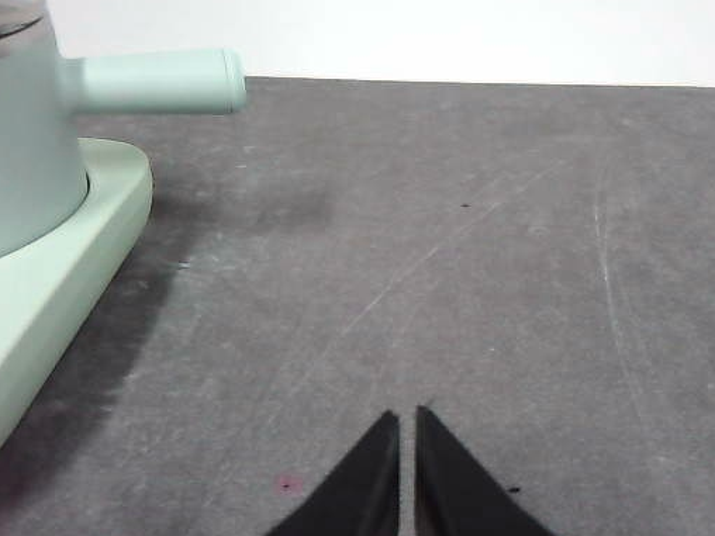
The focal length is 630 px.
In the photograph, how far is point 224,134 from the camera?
560mm

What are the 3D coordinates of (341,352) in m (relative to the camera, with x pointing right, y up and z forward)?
(-0.008, -0.042, 0.318)

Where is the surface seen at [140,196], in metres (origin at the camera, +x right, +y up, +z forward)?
(-0.117, 0.039, 0.354)

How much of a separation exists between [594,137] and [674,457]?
374mm

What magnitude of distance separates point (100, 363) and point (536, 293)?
0.760 feet

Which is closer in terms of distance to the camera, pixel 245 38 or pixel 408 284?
pixel 408 284

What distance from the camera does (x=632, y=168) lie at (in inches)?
19.94

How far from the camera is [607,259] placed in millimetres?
390

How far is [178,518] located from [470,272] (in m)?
0.213

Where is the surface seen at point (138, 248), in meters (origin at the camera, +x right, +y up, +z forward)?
(-0.133, 0.012, 0.399)

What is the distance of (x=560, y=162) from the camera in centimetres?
51.7

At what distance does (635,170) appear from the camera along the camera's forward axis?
501 millimetres

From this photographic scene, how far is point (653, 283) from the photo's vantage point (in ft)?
1.205

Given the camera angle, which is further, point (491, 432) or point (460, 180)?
point (460, 180)

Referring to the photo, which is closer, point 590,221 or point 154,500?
point 154,500

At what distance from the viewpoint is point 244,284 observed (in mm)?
367

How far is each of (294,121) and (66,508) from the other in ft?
1.364

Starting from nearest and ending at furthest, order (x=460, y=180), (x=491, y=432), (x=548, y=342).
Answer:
(x=491, y=432)
(x=548, y=342)
(x=460, y=180)

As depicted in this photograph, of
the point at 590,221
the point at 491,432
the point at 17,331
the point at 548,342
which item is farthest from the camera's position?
the point at 590,221

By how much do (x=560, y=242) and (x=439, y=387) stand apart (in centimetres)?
16.4

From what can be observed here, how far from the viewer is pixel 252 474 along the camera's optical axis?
0.256 m

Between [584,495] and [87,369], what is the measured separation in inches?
9.01

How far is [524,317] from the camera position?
1.116ft
